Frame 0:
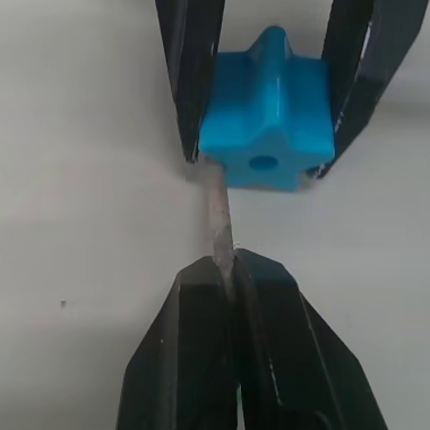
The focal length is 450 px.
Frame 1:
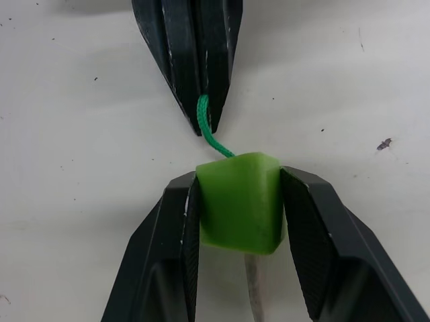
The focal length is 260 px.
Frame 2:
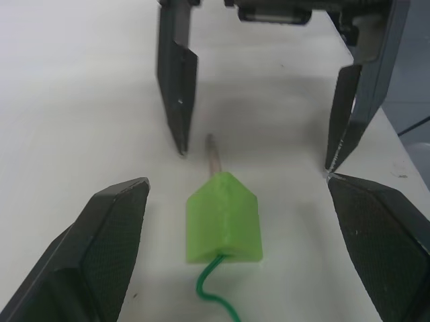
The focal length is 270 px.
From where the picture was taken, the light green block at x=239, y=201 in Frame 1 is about 0.081 meters away.
